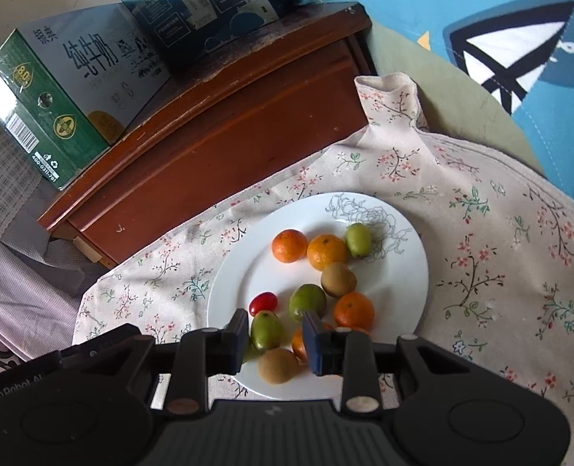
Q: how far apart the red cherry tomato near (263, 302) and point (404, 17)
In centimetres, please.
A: 27.0 cm
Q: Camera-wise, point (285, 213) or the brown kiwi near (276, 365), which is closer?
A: The brown kiwi near (276, 365), I think.
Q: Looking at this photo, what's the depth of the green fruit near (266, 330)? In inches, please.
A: Roughly 9.0 in.
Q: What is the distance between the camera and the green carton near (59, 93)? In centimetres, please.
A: About 23.4 cm from the camera.
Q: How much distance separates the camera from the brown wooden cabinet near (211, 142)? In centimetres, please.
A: Looks like 33.2 cm.
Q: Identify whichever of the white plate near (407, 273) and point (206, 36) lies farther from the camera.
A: That's point (206, 36).
